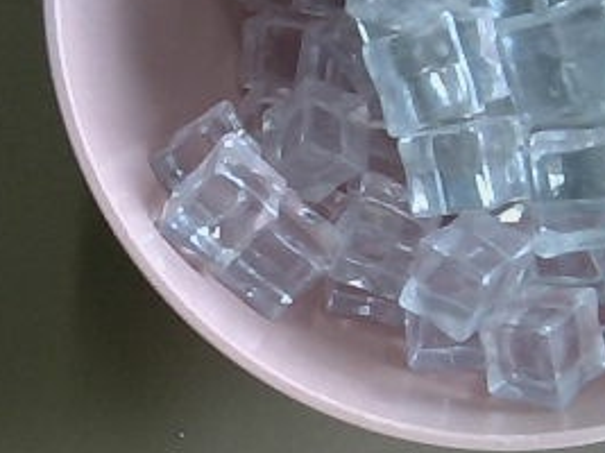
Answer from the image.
The camera depth at point (581, 363) is 25.1 cm.
In camera coordinates, point (14, 195) has a depth of 32.4 cm.
Measured point to point, point (128, 121) and point (14, 195) are 8.1 cm apart.
The distance from the camera to point (152, 44) is 28.3 cm.
The Euclidean distance from point (159, 60) to point (581, 363) measures 13.4 cm.
From the look of it, point (304, 447) is 32.3 cm from the camera.
